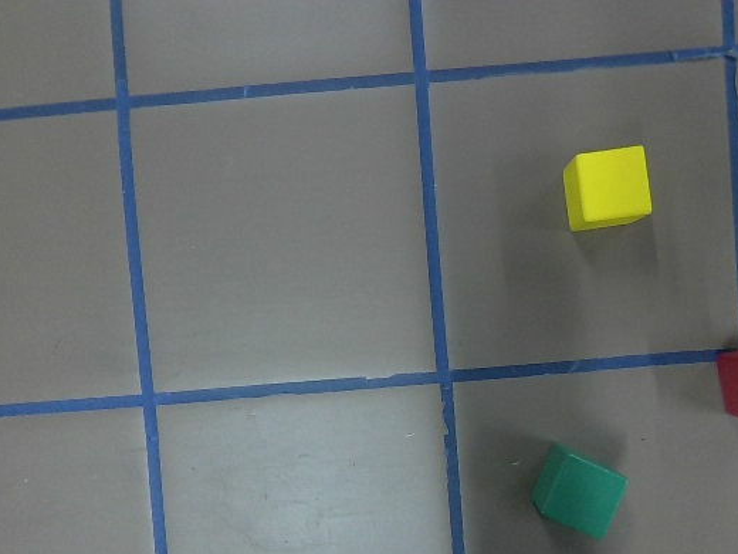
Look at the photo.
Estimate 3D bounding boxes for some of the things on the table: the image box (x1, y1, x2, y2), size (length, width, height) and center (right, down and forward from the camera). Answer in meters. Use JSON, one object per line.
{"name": "yellow cube", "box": [563, 145, 653, 232], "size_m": [0.056, 0.054, 0.049], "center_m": [0.174, -0.062, 0.496]}

